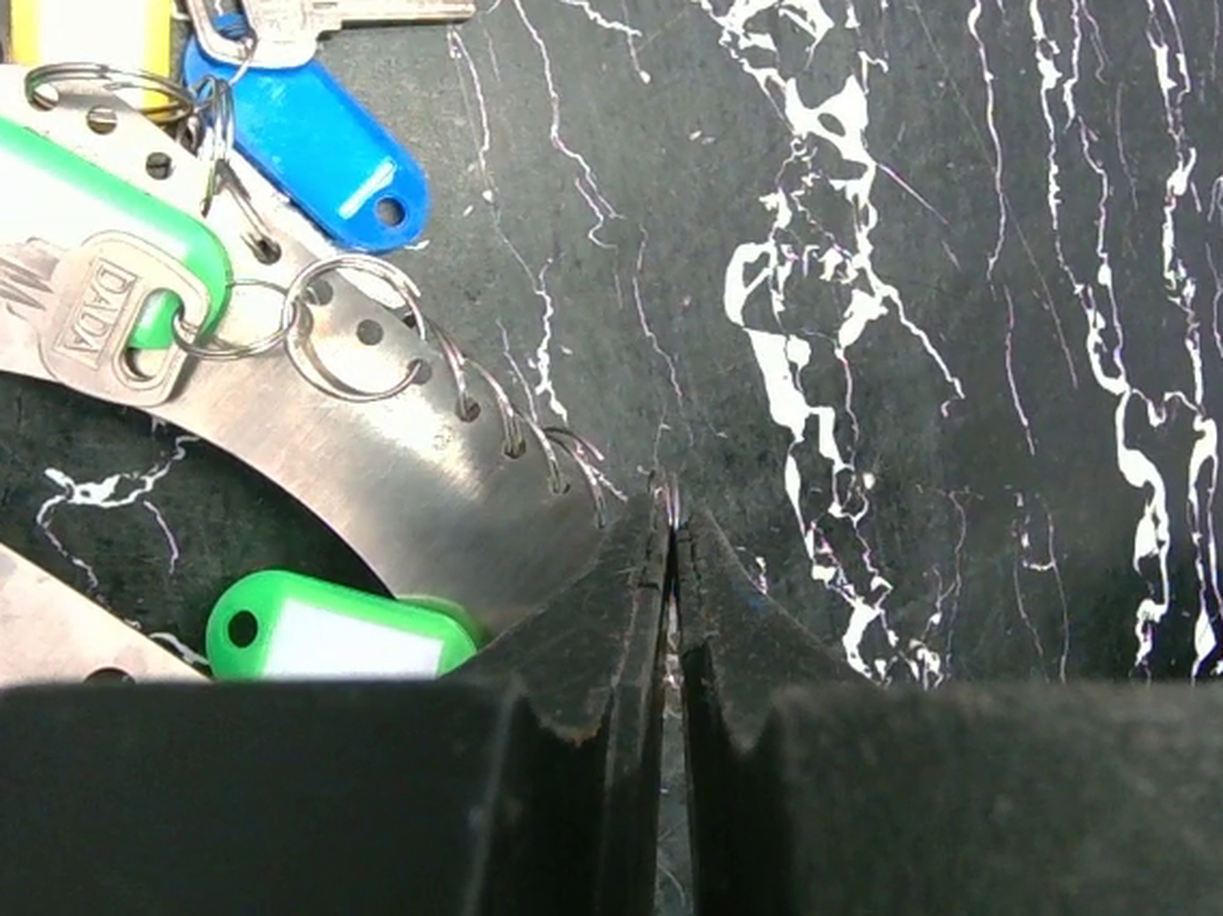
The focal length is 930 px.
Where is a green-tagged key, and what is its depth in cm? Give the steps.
Location: (301, 627)
Endpoints: (209, 624), (462, 624)
Apparent size = 462 - 209 = 253 px
Real size: about 4.2 cm
Distance = focal length * real size / apparent size = 930 * 4.2 / 253 = 15.4 cm
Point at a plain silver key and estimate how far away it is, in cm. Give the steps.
Location: (301, 3)
Endpoints: (185, 1), (473, 1)
Apparent size = 473 - 185 = 288 px
Real size: about 5.2 cm
Distance = focal length * real size / apparent size = 930 * 5.2 / 288 = 16.8 cm
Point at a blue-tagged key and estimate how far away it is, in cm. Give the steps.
Location: (312, 142)
Endpoints: (288, 195), (369, 116)
Apparent size = sqrt((369 - 288)^2 + (195 - 116)^2) = 113 px
Real size: about 2.1 cm
Distance = focal length * real size / apparent size = 930 * 2.1 / 113 = 17.3 cm
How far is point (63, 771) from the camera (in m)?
0.03
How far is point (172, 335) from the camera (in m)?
0.14
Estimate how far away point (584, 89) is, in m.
0.20
